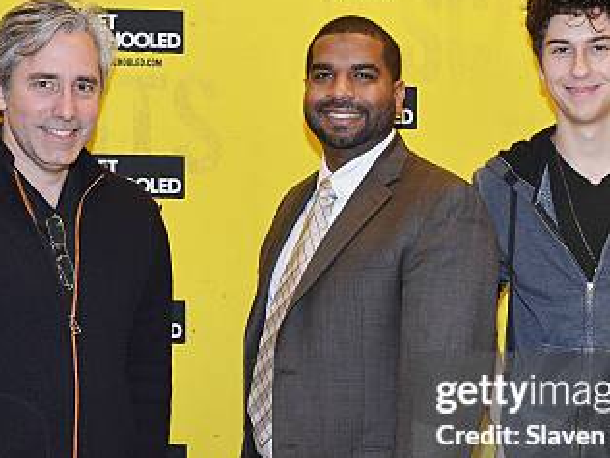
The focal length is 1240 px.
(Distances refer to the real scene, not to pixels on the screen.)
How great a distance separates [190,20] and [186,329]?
82 cm

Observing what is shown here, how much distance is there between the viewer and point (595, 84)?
2.27 meters

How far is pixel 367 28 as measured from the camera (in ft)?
7.80

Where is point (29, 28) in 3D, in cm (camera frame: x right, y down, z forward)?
(-46, -33, 207)

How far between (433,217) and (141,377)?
0.62 metres

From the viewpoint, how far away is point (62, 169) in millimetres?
2133

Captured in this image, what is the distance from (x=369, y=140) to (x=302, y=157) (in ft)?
3.20

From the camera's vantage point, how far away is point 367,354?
218 cm

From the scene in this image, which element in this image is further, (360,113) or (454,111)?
(454,111)

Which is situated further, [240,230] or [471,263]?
[240,230]

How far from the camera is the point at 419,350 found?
2.12 m

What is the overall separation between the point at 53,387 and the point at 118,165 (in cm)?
135

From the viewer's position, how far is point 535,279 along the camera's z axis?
2.28 metres

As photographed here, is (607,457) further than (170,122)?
No

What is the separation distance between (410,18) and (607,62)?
1.11 metres

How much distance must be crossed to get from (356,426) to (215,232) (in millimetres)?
1222

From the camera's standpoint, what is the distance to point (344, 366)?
2188 millimetres

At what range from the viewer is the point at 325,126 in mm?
2346

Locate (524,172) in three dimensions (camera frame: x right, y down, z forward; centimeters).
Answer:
(41, -11, 234)

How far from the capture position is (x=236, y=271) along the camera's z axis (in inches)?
130

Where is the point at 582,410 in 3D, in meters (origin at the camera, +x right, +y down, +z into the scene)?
(0.51, 0.33, 2.26)
